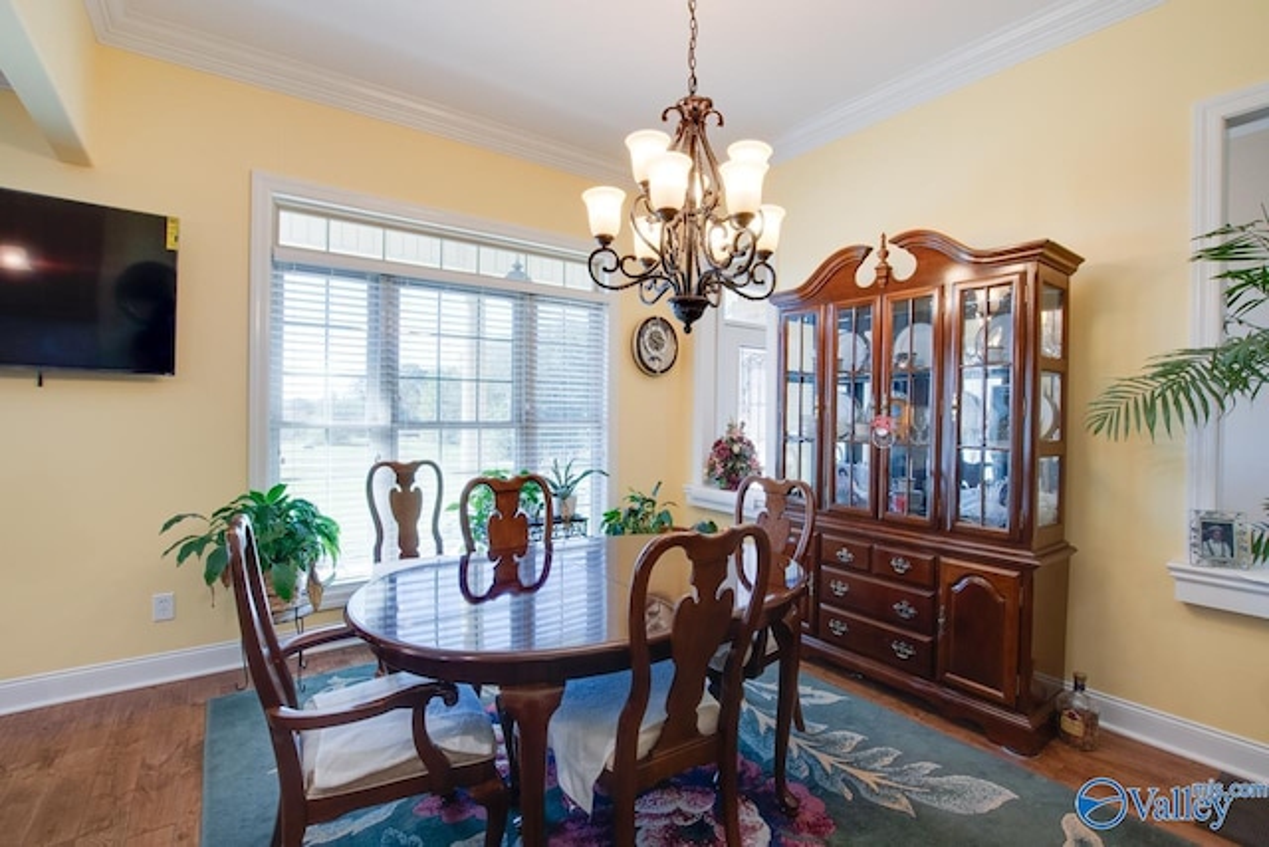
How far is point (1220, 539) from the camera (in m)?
2.21
